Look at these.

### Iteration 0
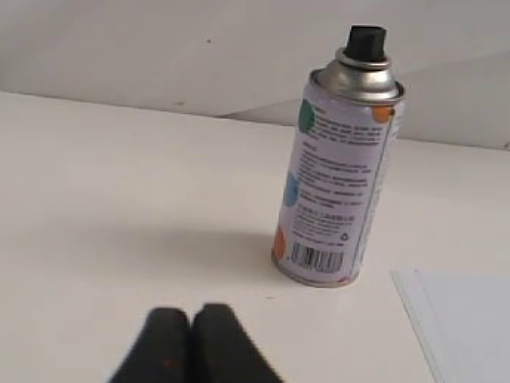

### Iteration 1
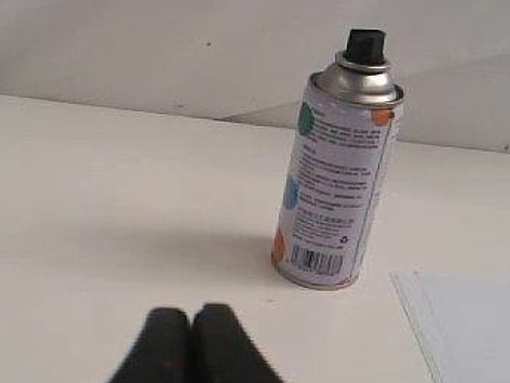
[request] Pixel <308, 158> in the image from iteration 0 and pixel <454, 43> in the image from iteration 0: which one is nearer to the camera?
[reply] pixel <308, 158> in the image from iteration 0
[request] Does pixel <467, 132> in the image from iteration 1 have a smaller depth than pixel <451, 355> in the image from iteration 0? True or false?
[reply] false
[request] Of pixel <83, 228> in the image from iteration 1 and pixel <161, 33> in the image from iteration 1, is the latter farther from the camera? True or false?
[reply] true
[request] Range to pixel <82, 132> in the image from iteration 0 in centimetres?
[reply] 63.9 centimetres
